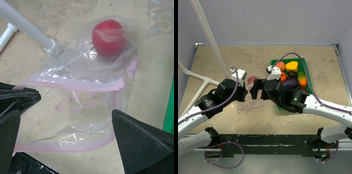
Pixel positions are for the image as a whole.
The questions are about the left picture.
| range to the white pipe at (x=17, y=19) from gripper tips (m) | 0.224 |
